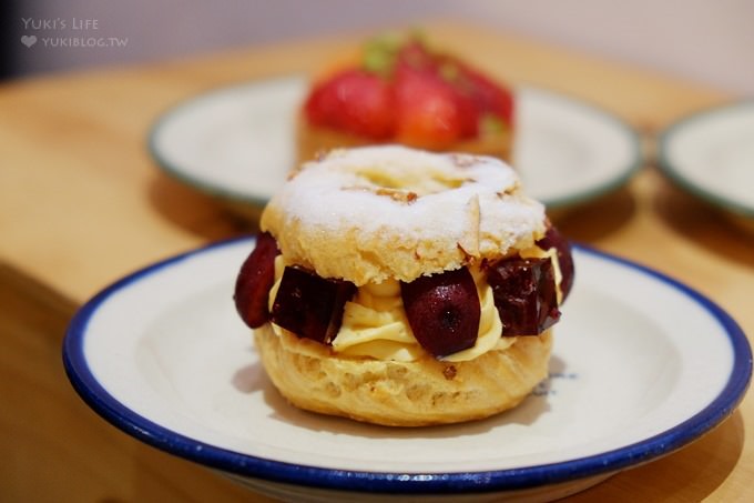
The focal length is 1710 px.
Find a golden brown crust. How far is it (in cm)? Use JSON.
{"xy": [403, 382], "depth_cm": 44.8}
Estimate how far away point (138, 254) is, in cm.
57.5
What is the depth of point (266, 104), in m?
0.716
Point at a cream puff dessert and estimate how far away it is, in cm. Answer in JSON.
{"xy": [404, 285], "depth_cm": 44.5}
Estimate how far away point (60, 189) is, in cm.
63.2
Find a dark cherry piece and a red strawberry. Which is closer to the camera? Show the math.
Dark cherry piece: at (256, 281), depth: about 46.1 cm
Red strawberry: at (354, 104), depth: about 62.0 cm
Depths: 46.1 < 62.0
Closer: dark cherry piece
